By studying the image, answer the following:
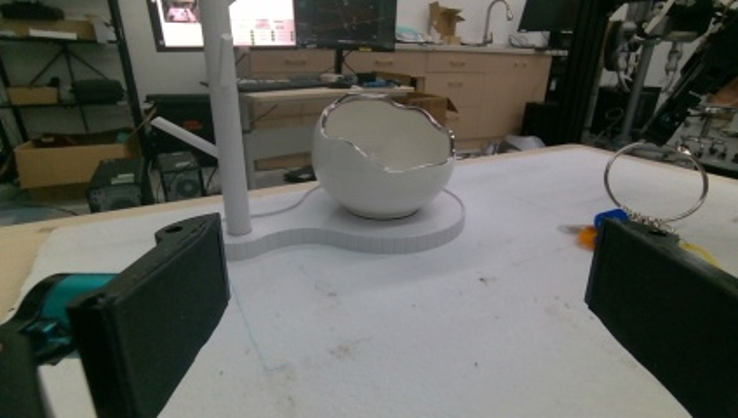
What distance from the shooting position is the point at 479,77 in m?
3.11

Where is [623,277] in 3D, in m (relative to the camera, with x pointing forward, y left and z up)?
(0.082, -0.056, -0.015)

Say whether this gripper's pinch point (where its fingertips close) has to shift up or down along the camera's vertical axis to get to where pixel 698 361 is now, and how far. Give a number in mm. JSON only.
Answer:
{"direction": "down", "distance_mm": 19}

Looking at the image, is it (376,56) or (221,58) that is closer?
(221,58)

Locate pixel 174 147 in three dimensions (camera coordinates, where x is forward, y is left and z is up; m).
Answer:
(2.560, 1.323, 0.421)

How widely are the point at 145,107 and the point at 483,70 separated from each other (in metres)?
2.59

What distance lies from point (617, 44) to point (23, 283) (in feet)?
12.98

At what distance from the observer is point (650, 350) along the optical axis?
0.244 ft

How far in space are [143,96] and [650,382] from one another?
311.2cm

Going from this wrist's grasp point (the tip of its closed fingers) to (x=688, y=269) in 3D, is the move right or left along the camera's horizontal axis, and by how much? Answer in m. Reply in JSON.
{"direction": "right", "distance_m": 0.047}

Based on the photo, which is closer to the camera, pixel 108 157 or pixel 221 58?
pixel 221 58

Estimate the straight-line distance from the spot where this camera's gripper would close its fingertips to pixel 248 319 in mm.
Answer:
171

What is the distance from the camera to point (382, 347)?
22.4 centimetres

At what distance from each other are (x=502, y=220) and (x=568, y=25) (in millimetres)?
3369

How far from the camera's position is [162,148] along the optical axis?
2.54 m

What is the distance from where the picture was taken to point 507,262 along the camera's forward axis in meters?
0.32

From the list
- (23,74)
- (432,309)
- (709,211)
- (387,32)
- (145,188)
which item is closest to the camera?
(432,309)

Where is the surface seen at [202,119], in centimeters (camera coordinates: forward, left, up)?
(253.5, 112.1, 60.5)

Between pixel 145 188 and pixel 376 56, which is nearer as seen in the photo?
pixel 145 188

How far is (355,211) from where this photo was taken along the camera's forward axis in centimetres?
34.8

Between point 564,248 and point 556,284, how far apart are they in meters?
0.07

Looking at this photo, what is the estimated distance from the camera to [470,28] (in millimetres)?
3147

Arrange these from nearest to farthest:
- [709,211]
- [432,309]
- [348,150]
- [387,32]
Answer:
[432,309]
[348,150]
[709,211]
[387,32]

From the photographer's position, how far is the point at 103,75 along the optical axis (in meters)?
2.56

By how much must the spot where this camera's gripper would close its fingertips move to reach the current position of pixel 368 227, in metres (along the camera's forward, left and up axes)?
(0.228, 0.011, -0.009)

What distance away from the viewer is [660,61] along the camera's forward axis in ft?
12.09

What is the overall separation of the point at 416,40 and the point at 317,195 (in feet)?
9.24
